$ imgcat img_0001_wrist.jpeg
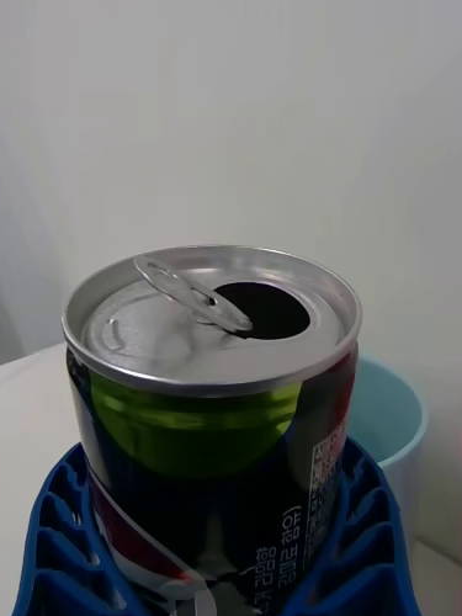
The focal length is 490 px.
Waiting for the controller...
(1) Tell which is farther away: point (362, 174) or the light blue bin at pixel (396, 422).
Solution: point (362, 174)
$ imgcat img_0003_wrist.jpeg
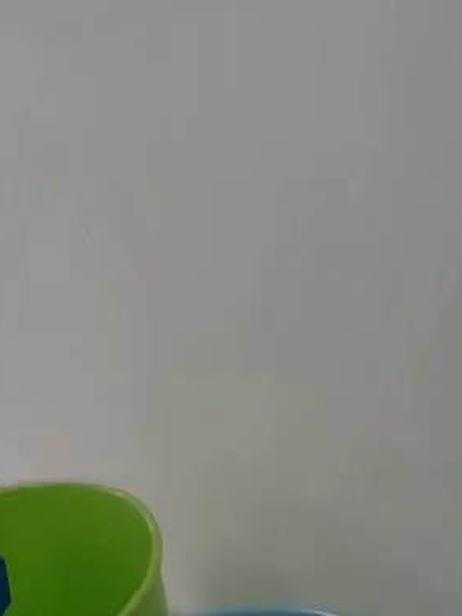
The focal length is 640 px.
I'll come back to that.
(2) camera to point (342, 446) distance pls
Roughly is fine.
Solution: roughly 0.32 m
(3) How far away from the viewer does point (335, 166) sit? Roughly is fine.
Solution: roughly 0.29 m
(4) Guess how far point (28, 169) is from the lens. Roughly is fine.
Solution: roughly 0.49 m
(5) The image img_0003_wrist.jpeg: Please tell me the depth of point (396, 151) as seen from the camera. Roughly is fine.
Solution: roughly 0.26 m
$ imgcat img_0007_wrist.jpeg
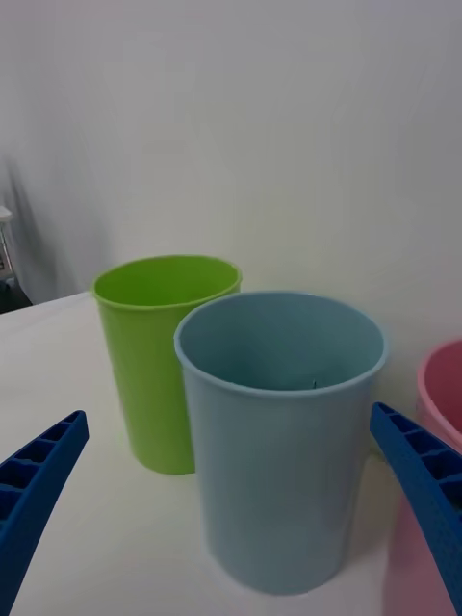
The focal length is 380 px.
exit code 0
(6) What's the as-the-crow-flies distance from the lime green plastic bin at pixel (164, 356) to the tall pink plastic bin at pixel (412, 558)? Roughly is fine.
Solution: roughly 0.25 m
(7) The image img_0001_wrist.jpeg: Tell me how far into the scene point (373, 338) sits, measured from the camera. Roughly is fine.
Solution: roughly 0.48 m
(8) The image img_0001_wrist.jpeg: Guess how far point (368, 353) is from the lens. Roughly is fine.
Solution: roughly 0.48 m
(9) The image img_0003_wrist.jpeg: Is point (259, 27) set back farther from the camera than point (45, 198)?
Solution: no
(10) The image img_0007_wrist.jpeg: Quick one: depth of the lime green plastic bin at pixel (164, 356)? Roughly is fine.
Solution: roughly 0.37 m
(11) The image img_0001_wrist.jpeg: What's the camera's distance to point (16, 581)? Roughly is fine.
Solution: roughly 0.48 m
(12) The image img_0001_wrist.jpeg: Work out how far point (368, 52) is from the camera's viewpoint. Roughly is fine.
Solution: roughly 0.39 m
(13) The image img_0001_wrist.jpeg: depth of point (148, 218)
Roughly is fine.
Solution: roughly 0.72 m
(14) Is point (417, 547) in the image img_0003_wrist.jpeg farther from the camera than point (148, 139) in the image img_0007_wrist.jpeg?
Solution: no
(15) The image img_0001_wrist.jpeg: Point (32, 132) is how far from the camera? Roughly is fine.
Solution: roughly 0.96 m
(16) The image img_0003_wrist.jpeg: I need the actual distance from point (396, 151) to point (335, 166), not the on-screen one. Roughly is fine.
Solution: roughly 0.03 m
